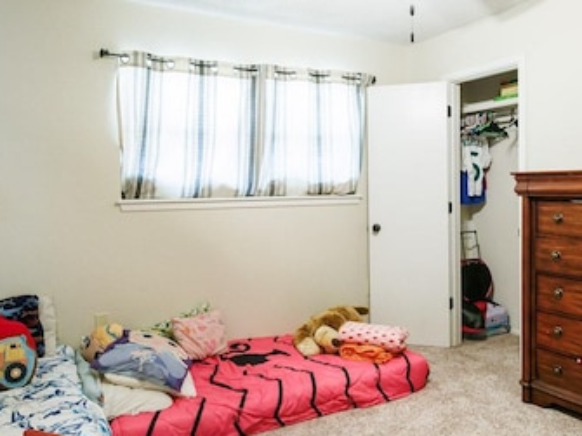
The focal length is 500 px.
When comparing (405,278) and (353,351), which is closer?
(353,351)

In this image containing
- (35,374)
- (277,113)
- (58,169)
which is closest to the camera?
(35,374)

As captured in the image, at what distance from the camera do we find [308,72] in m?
3.76

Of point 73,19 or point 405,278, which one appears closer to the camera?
point 73,19

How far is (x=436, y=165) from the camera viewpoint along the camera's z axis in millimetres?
3827

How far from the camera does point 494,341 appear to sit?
13.2 ft

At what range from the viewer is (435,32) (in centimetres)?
386

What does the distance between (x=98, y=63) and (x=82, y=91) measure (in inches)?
8.2

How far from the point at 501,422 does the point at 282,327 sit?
1653 millimetres

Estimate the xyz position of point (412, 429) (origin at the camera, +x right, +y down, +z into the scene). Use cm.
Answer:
(63, 109, 258)

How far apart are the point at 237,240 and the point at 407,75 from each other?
210cm

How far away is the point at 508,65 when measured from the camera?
11.0 ft

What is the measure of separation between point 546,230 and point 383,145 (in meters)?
1.56

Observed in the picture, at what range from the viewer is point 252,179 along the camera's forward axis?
3.62 m

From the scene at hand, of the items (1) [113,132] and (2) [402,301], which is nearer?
(1) [113,132]

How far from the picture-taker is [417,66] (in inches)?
165

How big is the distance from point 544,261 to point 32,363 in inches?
106

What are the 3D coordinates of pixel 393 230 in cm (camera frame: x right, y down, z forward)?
(82, 9, 396)

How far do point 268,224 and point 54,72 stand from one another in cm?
172

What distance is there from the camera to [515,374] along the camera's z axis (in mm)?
3288

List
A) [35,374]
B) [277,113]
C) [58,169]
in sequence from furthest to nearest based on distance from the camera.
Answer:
[277,113] → [58,169] → [35,374]

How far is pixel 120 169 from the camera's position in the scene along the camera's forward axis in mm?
3204

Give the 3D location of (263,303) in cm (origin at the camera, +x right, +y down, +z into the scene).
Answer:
(-20, 62, 368)
